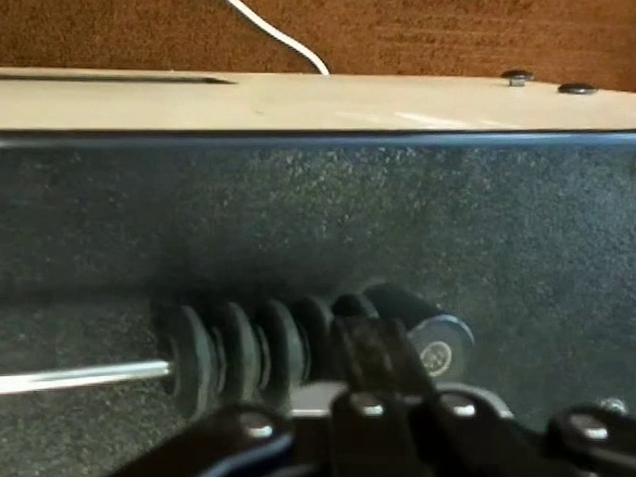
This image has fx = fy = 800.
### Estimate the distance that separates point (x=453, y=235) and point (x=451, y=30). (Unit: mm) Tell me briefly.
It comes to 1107 millimetres.

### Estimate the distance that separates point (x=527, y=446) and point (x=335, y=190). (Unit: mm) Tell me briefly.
It comes to 137 millimetres.

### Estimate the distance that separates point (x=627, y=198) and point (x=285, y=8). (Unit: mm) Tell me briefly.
It comes to 941 millimetres.

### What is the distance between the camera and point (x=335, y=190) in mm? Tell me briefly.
The depth is 243 millimetres.

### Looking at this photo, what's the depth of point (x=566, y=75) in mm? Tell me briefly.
Its depth is about 1444 millimetres.

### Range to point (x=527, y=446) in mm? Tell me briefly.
Estimated at 116 millimetres.

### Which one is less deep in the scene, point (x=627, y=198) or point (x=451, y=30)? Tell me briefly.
Point (x=627, y=198), it seems.

